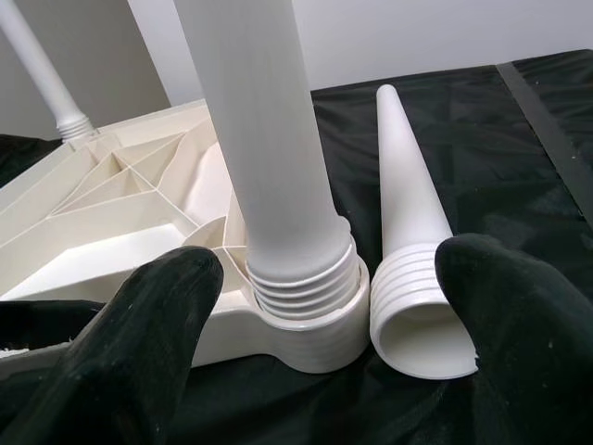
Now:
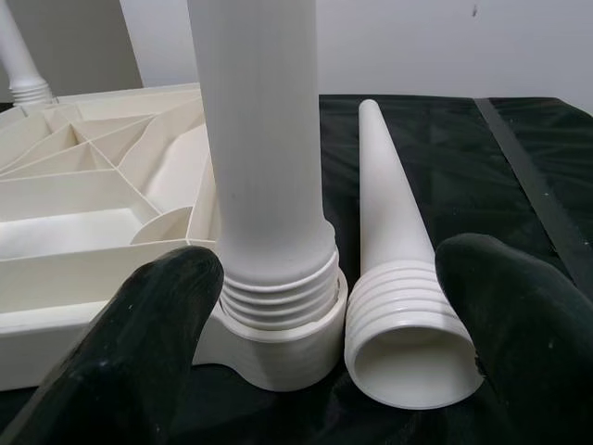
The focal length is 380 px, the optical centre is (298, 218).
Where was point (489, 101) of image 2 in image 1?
[513, 65]
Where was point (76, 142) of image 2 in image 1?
[119, 169]
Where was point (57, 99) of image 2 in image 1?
[98, 130]
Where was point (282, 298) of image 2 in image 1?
[306, 290]
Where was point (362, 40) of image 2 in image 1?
[373, 26]
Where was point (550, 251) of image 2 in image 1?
[577, 216]
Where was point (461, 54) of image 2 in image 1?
[477, 22]
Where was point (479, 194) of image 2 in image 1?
[502, 166]
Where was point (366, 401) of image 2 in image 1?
[396, 375]
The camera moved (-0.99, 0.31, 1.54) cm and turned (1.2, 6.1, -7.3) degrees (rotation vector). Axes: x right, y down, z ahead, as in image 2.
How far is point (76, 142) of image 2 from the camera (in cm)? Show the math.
Match in image 1: (119, 169)
Lens distortion: small
Without the rotation = (119, 169) rotated by (-1.2, -6.1, 7.3) degrees = (75, 148)
Shift in y = 148 − 142 = 6 px, too small to triangulate
Depth ≈ 36.7 cm
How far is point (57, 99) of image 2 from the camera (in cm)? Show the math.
Match in image 1: (98, 130)
Lens distortion: small
Without the rotation = (98, 130) rotated by (-1.2, -6.1, 7.3) degrees = (58, 104)
Shift in y = 104 − 99 = 5 px, too small to triangulate
Depth ≈ 49.3 cm
